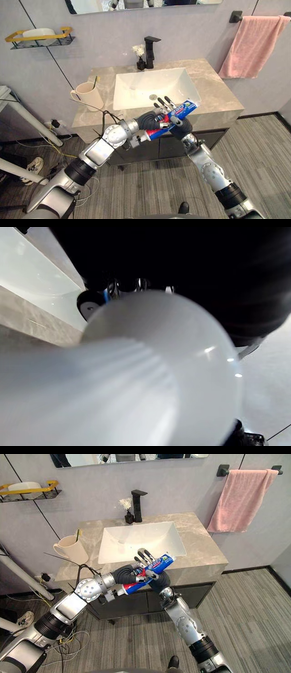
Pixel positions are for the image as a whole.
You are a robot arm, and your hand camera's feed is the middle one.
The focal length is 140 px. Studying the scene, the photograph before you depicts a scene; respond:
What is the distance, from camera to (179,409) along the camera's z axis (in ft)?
0.22

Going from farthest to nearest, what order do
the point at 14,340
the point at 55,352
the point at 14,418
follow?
the point at 14,340 > the point at 55,352 > the point at 14,418

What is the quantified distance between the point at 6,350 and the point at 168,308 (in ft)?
0.57

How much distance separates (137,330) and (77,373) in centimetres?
3.5

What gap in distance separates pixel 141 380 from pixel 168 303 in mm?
41

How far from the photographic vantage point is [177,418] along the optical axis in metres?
0.07

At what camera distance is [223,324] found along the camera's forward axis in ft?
0.20

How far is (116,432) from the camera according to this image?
0.05 meters

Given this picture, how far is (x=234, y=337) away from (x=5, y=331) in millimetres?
195

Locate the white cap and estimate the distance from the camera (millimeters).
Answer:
[150,364], 68 millimeters

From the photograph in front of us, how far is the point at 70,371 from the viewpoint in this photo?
0.06m

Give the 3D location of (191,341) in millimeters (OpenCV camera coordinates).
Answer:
(22, 0, 71)

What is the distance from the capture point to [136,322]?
74mm

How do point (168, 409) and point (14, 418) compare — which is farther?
point (168, 409)

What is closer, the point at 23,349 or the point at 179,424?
the point at 179,424

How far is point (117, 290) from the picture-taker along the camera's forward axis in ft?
0.26

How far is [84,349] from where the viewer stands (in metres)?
0.07

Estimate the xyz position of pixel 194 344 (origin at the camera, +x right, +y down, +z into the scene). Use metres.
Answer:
(0.024, 0.001, 0.071)
